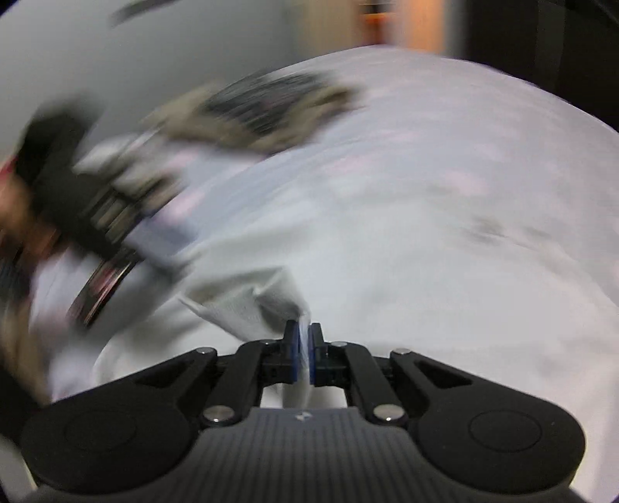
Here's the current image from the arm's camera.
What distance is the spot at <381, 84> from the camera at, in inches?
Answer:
approx. 27.3 in
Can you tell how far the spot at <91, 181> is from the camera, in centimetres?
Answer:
approx. 22.0 cm
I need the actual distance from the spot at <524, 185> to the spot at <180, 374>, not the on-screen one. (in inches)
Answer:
approx. 20.6 in
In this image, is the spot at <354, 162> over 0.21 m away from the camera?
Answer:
yes
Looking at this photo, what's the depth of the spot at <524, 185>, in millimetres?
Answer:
approx. 370 mm
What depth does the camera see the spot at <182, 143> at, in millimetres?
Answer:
approx. 577 mm
